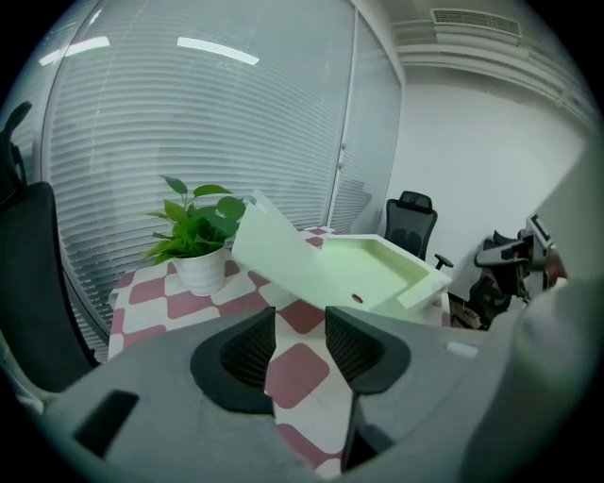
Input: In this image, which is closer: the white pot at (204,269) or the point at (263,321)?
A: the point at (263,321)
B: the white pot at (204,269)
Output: A: the point at (263,321)
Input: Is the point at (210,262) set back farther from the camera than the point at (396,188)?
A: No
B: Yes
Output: A: No
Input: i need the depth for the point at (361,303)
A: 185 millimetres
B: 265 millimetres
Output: B: 265 millimetres
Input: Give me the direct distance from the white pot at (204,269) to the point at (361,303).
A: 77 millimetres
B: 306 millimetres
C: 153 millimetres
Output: B: 306 millimetres
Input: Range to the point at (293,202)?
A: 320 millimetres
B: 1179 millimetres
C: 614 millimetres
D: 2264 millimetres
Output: C: 614 millimetres
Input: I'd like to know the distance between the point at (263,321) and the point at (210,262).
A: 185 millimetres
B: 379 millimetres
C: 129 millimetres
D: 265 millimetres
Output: A: 185 millimetres
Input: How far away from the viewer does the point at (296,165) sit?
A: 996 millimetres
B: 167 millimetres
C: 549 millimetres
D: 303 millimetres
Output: C: 549 millimetres
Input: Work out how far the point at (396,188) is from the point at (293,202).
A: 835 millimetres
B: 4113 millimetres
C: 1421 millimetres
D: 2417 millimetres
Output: C: 1421 millimetres
